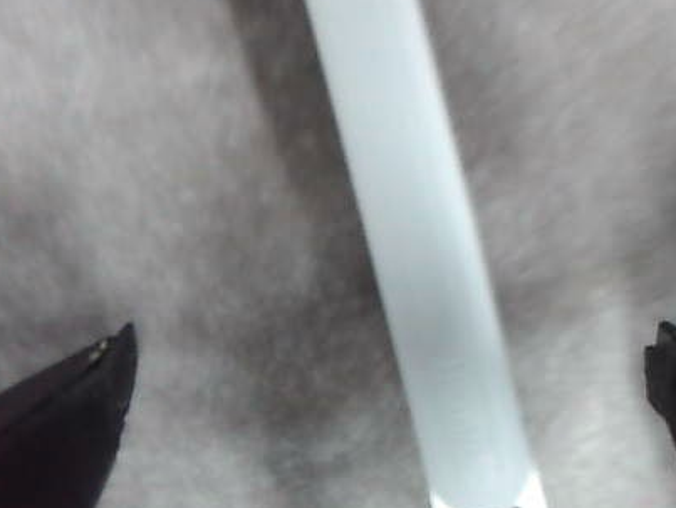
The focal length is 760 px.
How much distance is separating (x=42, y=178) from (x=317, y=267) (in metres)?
0.054

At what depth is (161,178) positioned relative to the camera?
0.146 meters

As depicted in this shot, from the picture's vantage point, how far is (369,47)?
0.416 ft

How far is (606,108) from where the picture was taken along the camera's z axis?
0.144 meters

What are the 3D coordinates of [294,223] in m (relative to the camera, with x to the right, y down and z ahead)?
(-0.008, -0.006, 0.144)

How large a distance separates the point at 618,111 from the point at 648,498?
7.3 centimetres

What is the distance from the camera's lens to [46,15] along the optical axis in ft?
0.484

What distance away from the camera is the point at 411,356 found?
0.130 metres

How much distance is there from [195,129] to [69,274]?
35mm

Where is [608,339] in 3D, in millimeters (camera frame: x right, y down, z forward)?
(51, 16, 142)

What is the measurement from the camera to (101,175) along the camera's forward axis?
146mm

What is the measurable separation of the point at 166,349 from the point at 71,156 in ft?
0.132

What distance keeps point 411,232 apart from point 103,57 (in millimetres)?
69

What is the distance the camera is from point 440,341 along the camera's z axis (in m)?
0.128

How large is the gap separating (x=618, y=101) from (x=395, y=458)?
3.16 inches

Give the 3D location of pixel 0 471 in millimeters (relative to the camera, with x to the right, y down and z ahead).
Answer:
(-40, 26, 98)

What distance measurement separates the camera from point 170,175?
146mm

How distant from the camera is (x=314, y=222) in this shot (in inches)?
5.68
